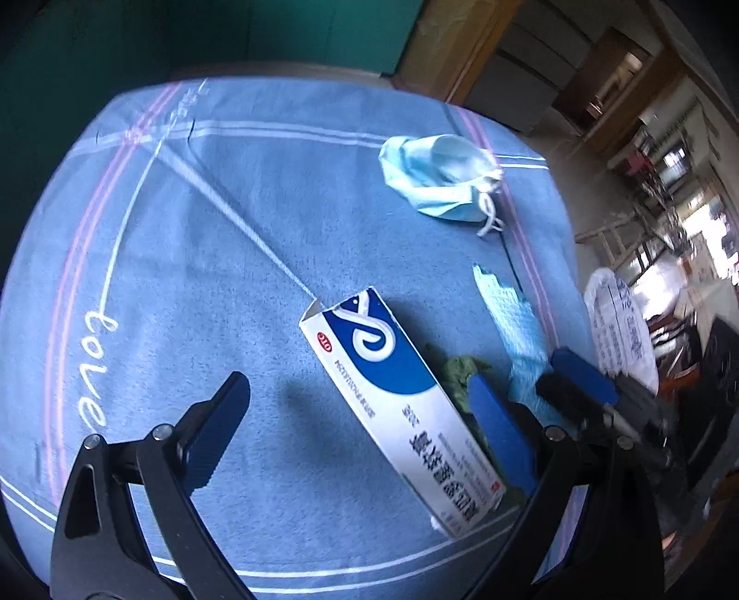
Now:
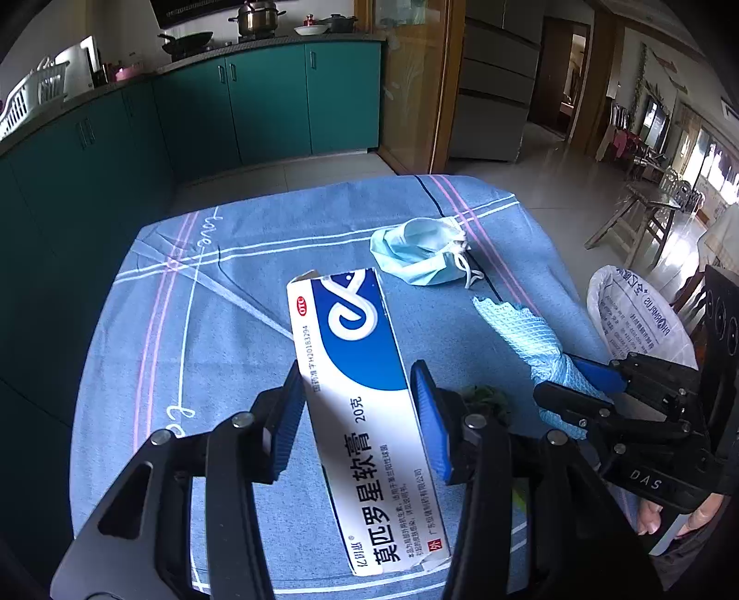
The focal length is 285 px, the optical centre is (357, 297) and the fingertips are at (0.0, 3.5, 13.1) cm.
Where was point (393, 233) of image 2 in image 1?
[417, 144]
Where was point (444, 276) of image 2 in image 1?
[461, 213]
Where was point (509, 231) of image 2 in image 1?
[530, 192]
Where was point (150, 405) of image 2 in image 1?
[69, 309]
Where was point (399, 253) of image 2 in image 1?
[414, 169]
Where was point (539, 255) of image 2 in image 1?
[555, 230]
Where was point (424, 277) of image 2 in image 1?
[438, 207]
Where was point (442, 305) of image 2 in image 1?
[450, 247]
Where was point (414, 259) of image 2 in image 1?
[428, 182]
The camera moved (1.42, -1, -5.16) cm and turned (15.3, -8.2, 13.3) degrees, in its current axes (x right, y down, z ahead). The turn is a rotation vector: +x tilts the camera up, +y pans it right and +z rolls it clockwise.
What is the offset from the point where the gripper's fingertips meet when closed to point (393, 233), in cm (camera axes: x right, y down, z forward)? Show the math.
Same point in image 1: (417, 144)
Lens distortion: large, but it has little effect on this depth
Corrected for the turn = (417, 144) rotated by (-15.3, 8.2, -13.3) degrees = (426, 215)
Shift in x = 426 − 393 = 33 px
Pixels from centre = 426 − 357 = 69 px
Depth = (focal length × move right − pixels from centre × move ahead) ÷ shift = (285 × 1.42 − 69 × (-5.16)) ÷ 33 = (404.7 − (-356.04)) ÷ 33 = 760.74 ÷ 33 = 23.1 cm
Right of the camera = (x − centre x) × depth ÷ focal length = (393 − 357) × 23.1 ÷ 285 = 2.9 cm
Down from the camera = (y − centre y) × depth ÷ focal length = (233 − 297) × 23.1 ÷ 285 = -5.2 cm
Offset = (right, down, depth) − fingertips = (2.9, -5.2, 23.1) − (0.0, 3.5, 13.1) = (2.9, -8.7, 10.0) cm
Would closing now pinch that exact spot? no
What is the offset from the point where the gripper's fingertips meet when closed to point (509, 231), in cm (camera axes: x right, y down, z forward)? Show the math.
Same point in image 1: (530, 192)
Lens distortion: too large to triangulate
Depth by eye ≈ 29.5 cm
Right of the camera ≈ 17.9 cm
Down from the camera ≈ -7.7 cm
Offset = (right, down, depth) − fingertips = (17.9, -7.7, 29.5) − (0.0, 3.5, 13.1) = (17.9, -11.2, 16.4) cm
Would closing now pinch that exact spot? no
